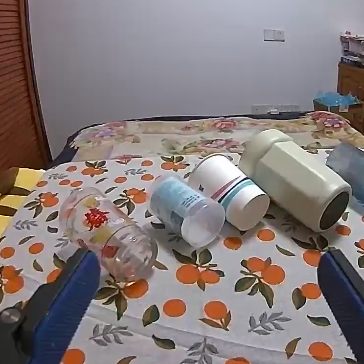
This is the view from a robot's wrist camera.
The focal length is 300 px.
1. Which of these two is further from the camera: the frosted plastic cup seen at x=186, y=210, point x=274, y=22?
point x=274, y=22
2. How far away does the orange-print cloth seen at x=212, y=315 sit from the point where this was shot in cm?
24.5
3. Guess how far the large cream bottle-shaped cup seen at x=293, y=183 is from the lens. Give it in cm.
32.4
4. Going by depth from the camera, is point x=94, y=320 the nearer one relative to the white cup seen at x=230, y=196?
Yes.
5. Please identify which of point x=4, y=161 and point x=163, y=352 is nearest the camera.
point x=163, y=352
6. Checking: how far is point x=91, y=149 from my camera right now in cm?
122.3
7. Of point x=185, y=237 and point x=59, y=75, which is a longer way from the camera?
point x=59, y=75
